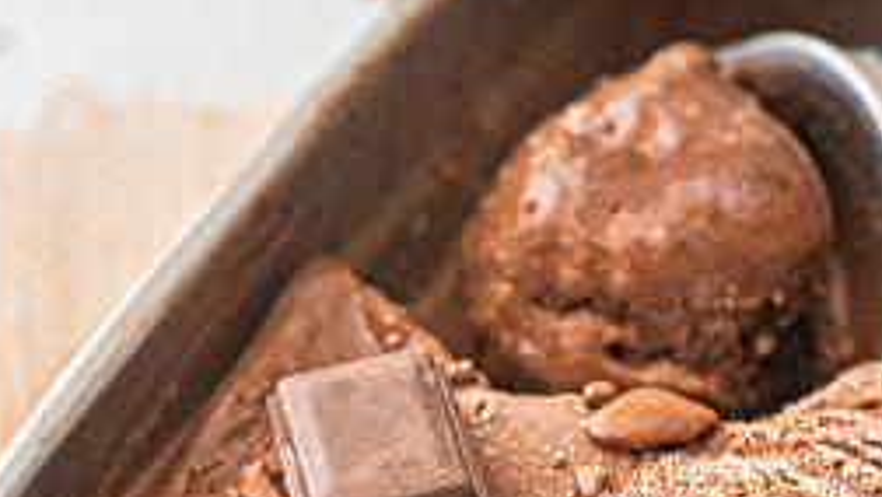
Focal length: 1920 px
camera-to-crumb of chocolate at 649,421 distance (centimetres): 23
depth at the ball of chocolate ice cream (centimetres): 25
breadth of the ball of chocolate ice cream (centimetres): 5
